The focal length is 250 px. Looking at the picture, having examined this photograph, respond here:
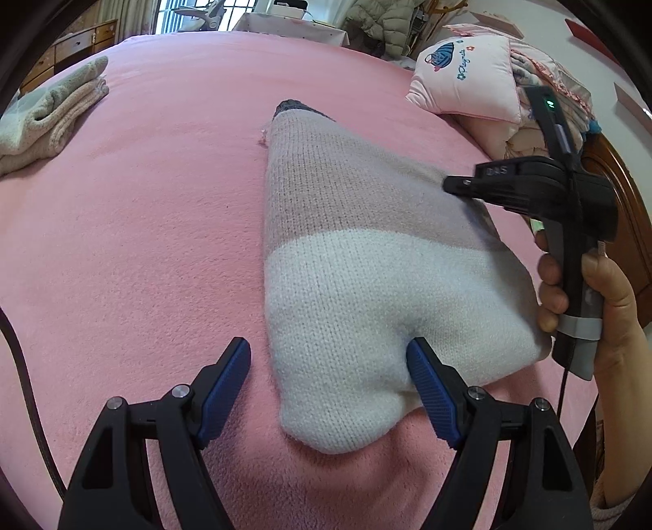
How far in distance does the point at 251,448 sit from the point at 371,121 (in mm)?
459

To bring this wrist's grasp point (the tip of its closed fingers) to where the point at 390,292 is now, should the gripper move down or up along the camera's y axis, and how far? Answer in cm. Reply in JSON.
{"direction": "up", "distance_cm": 2.8}

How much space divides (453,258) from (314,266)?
3.64 inches

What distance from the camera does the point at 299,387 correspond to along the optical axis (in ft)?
0.311

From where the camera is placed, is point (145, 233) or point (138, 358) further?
point (145, 233)

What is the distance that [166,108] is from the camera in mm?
221

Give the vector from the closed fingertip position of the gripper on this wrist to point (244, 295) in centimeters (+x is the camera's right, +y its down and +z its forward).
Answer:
(-4.6, -2.3, 0.9)

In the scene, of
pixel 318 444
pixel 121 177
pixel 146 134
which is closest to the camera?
pixel 318 444

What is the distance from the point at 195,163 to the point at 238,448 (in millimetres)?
210

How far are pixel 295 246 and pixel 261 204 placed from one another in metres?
0.080

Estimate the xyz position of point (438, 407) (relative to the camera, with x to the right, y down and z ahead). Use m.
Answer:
(0.040, 0.046, 0.073)

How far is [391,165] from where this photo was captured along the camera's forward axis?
0.180m

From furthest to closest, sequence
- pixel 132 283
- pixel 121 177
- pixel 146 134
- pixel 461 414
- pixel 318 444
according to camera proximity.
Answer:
pixel 146 134
pixel 121 177
pixel 132 283
pixel 318 444
pixel 461 414

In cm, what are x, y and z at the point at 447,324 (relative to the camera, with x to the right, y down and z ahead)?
(6.4, 2.5, 11.8)

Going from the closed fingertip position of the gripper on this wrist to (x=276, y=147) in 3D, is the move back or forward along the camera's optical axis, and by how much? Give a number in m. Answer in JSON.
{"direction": "forward", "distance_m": 0.028}

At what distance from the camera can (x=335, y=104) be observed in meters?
0.361

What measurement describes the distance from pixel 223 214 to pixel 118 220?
0.081m

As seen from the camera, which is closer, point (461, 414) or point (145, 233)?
point (461, 414)

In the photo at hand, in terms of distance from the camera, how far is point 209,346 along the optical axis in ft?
0.386

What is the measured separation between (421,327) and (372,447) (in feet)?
0.246

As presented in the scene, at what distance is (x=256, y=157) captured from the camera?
208 mm

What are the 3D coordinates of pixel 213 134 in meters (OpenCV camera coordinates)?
(-0.116, -0.147, 0.211)

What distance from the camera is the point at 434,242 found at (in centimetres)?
14.2

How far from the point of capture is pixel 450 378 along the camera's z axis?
7.8 cm

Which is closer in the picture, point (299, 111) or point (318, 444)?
point (318, 444)

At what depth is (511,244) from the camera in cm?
32.8

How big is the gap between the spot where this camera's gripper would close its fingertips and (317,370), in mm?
37
